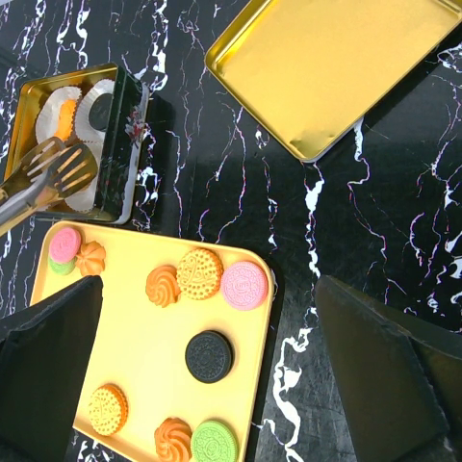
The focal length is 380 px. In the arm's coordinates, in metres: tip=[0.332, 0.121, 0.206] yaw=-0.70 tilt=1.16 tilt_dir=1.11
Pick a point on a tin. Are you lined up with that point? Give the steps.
Tin: at (131, 144)
Where the gripper would land, going straight down: (321, 302)
Error right in the picture ≈ -0.191 m
Error up in the picture ≈ 0.178 m
Picture right, in the arm's axes = (cos(yaw), sin(yaw)) = (cos(-0.70), sin(-0.70)) = (0.765, -0.644)
Picture up, in the arm's axes = (-sin(yaw), cos(yaw)) = (0.644, 0.765)
Move = error right × picture right + error up × picture up = -0.191 × (0.765, -0.644) + 0.178 × (0.644, 0.765) = (-0.031, 0.259) m
Target = tip + move = (0.332, 0.121) + (-0.031, 0.259) = (0.301, 0.380) m
Length of the move = √((-0.031)² + 0.259²) = 0.261 m
Lined up (within 0.02 m)? 0.261 ≥ 0.02, so no
